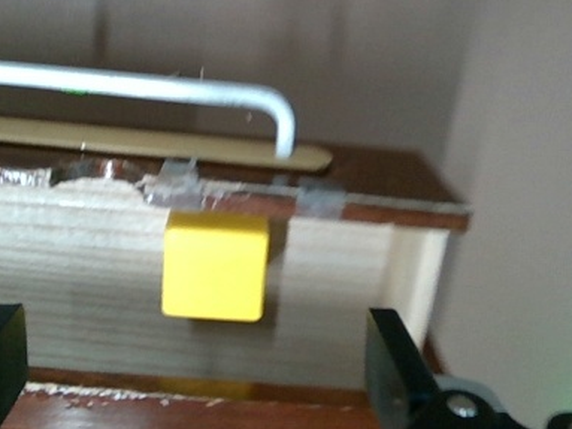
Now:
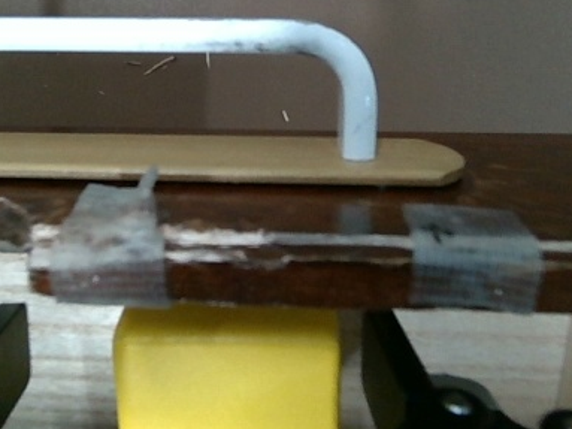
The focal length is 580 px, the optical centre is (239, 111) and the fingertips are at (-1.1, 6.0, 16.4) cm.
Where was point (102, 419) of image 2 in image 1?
[135, 285]
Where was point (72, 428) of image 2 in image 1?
[119, 289]
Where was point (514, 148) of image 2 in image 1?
[361, 156]
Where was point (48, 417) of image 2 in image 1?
[105, 283]
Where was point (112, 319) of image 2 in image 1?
[150, 228]
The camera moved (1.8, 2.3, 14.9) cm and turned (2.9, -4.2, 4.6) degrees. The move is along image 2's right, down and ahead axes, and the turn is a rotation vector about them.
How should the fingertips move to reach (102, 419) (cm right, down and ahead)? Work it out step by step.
Match in image 1: (135, 285)
Lens distortion: small
Corrected for the turn = (135, 285) rotated by (-2.9, 4.2, -4.6) degrees = (192, 322)
Shift in y = 322 - 419 = -97 px
Pixels from centre = 322 - 111 = 211 px
Depth = (focal length * move down - pixels from centre * move ahead) / shift = (580 * 2.3 - 211 * 14.9) / (-97) = (1334 - 3143.9) / (-97) = -1809.9 / (-97) = 18.7 cm
Right of the camera = (x - centre x) * depth / focal length = (102 - 239) * 18.7 / 580 = -4.4 cm
Down from the camera = (y - centre y) * depth / focal length = (419 - 111) * 18.7 / 580 = 9.9 cm
Offset = (right, down, depth) - fingertips = (-4.4, 9.9, 18.7) - (-1.1, 6.0, 16.4) = (-3.3, 3.9, 2.3) cm
Between the fingers? no
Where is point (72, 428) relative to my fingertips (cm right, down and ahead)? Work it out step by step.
Match in image 1: (119, 289)
Lens distortion: small
Corrected for the turn = (119, 289) rotated by (-2.9, 4.2, -4.6) degrees = (177, 327)
Shift in x = 177 - 72 = 105 px
Pixels from centre = 177 - 239 = -62 px
Depth = (focal length * move right - pixels from centre * move ahead) / shift = (580 * 1.8 - (-62) * 14.9) / 105 = (1044 - (-923.8)) / 105 = 1967.8 / 105 = 18.7 cm
Right of the camera = (x - centre x) * depth / focal length = (72 - 239) * 18.7 / 580 = -5.4 cm
Down from the camera = (y - centre y) * depth / focal length = (428 - 111) * 18.7 / 580 = 10.2 cm
Offset = (right, down, depth) - fingertips = (-5.4, 10.2, 18.7) - (-1.1, 6.0, 16.4) = (-4.3, 4.2, 2.3) cm
Between the fingers? no
